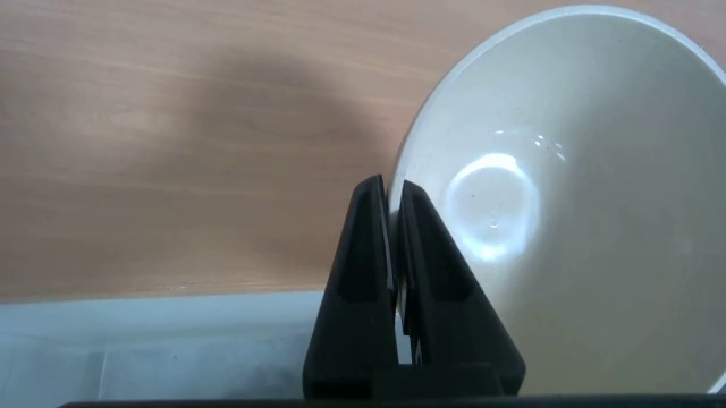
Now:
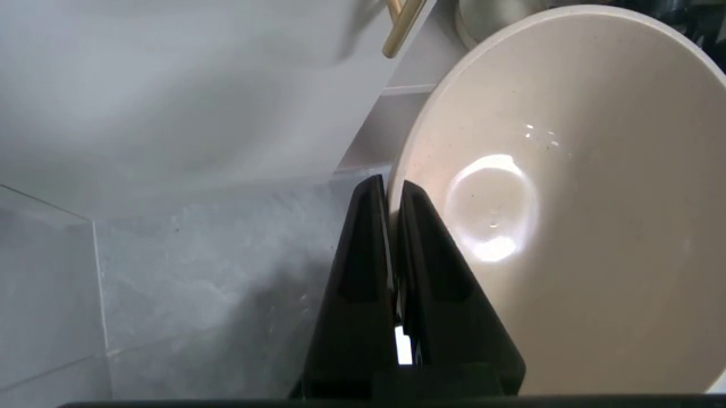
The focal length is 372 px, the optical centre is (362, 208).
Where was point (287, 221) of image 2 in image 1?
[267, 359]
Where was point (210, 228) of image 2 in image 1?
[200, 360]
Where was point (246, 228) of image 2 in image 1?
[231, 362]
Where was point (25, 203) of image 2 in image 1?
[67, 350]
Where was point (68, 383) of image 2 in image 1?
out of view
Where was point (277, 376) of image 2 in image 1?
out of view
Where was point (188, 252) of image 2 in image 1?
[177, 380]
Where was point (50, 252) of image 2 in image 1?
[69, 384]
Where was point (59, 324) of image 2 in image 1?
out of view
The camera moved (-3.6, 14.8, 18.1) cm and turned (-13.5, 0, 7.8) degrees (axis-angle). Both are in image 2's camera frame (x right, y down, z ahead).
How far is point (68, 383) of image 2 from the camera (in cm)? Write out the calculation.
Match in image 1: out of view, so can't triangulate
Estimated depth ≈ 51.1 cm
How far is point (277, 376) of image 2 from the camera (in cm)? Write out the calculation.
Match in image 1: out of view, so can't triangulate
Estimated depth ≈ 72.2 cm
